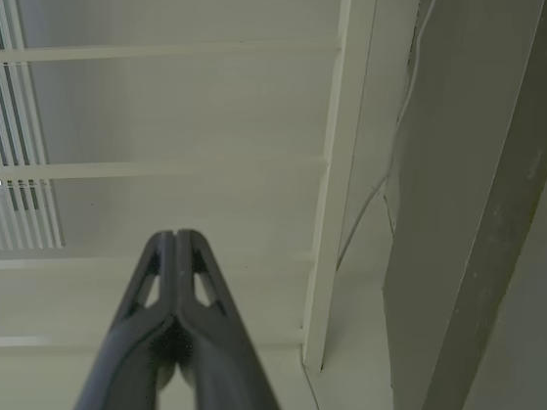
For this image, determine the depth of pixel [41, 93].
approx. 89 cm

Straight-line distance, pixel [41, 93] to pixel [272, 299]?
approx. 64 cm

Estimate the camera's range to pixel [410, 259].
approx. 96 cm

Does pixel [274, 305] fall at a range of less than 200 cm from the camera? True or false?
true

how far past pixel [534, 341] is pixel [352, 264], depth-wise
approx. 34 cm

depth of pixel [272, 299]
approx. 103 cm

